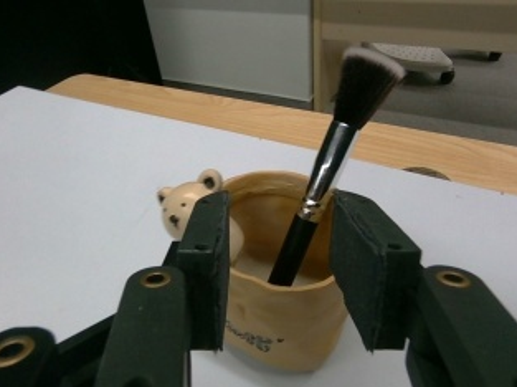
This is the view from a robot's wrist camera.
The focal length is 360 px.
Q1. If this photo were flipped top-to-bottom, on which side of centre would the silver ferrule be: left or right?
A1. right

Q2. To grab the silver ferrule, should the gripper move toward the right or left side of the image?
A2. right

